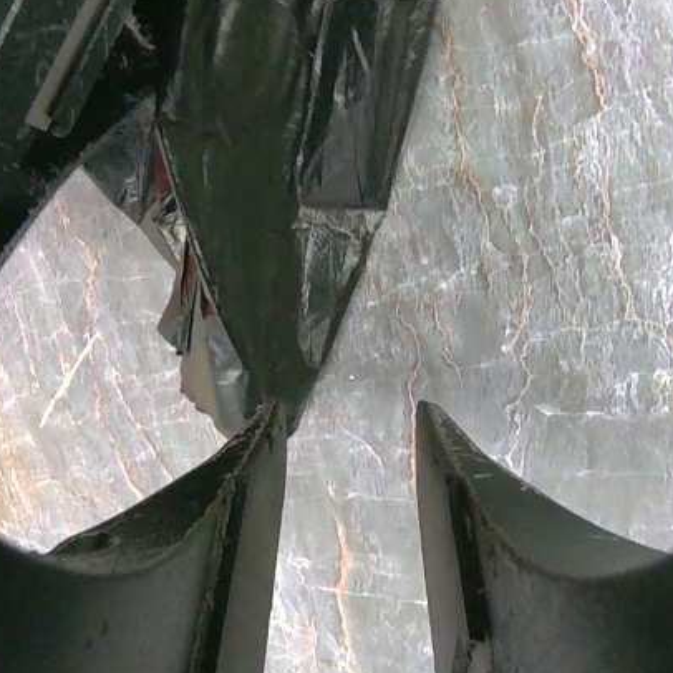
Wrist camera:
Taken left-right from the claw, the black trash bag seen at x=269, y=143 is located 20 mm to the left.
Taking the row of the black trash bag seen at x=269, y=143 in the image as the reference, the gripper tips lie below it.
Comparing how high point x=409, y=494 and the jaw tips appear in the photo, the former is lower.
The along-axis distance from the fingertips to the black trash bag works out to 60 mm.
